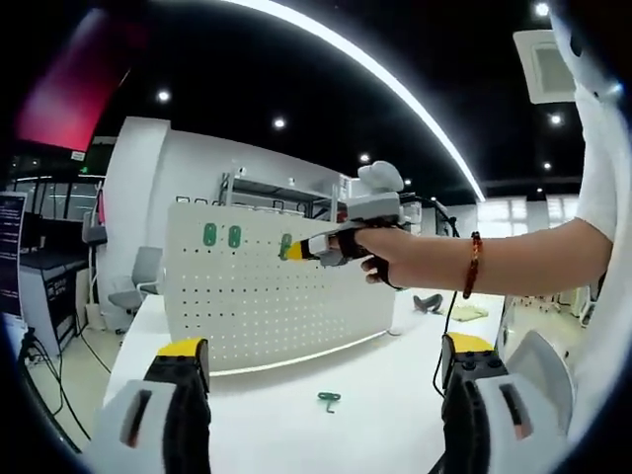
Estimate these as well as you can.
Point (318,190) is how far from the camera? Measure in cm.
361.4 cm
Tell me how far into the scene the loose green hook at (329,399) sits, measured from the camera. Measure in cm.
32.7 cm
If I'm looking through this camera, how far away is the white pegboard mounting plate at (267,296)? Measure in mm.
440 mm
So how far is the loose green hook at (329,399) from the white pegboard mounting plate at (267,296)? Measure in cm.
26.0 cm
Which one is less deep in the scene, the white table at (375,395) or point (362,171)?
point (362,171)
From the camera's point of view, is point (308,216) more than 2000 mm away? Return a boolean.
true
